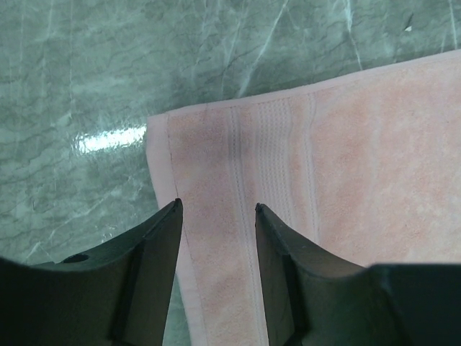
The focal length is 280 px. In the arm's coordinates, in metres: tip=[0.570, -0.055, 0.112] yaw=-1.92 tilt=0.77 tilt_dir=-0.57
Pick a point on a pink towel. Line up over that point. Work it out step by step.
Pink towel: pixel (353, 155)
Where the gripper would land: (201, 182)
Error right in the picture: about 0.140 m
Error up in the picture: about 0.021 m
Picture right, in the arm's axes = (cos(yaw), sin(yaw)) = (cos(-1.92), sin(-1.92)) = (-0.342, -0.940)
Picture up, in the arm's axes = (-sin(yaw), cos(yaw)) = (0.940, -0.342)
Move = error right * picture right + error up * picture up = 0.140 * (-0.342, -0.940) + 0.021 * (0.940, -0.342) = (-0.028, -0.139) m
New position = tip + move = (0.570, -0.055) + (-0.028, -0.139) = (0.542, -0.194) m
Distance to move = sqrt((-0.028)^2 + (-0.139)^2) = 0.142 m
Lined up before the move (within 0.02 m)? 0.142 >= 0.02, so no
